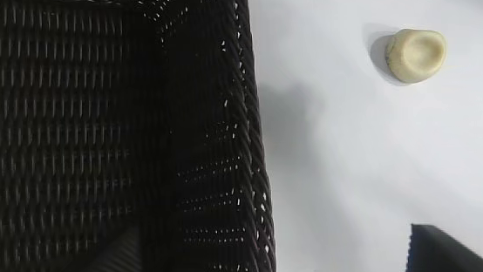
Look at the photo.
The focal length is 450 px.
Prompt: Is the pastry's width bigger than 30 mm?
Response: Yep

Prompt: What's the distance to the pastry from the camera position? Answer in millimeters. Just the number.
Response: 499

